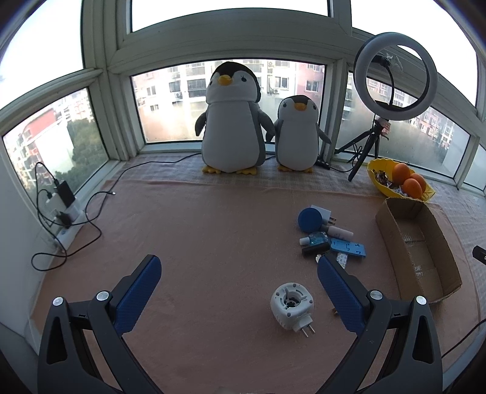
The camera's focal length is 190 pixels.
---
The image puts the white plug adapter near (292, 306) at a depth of eight inches.
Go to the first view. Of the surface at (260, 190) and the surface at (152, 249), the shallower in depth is the surface at (152, 249).
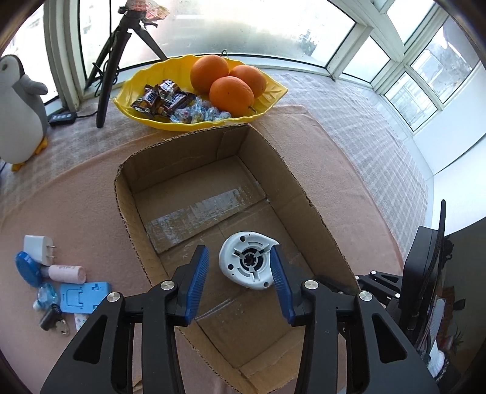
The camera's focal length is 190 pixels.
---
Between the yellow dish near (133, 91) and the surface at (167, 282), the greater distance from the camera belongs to the yellow dish near (133, 91).
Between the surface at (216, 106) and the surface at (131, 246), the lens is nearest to the surface at (131, 246).
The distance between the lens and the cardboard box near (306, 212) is eight inches.
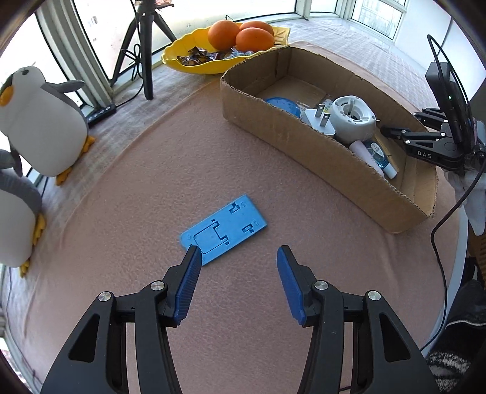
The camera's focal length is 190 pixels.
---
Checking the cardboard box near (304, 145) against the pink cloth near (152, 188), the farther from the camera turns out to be the pink cloth.
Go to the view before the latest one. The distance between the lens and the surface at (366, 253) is eleven inches.
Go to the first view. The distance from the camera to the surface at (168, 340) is eight inches.
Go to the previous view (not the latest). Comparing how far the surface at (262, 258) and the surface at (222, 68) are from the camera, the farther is the surface at (222, 68).
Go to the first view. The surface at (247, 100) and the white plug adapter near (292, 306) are seventeen inches apart.
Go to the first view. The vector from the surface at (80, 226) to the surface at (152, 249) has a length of ten inches.
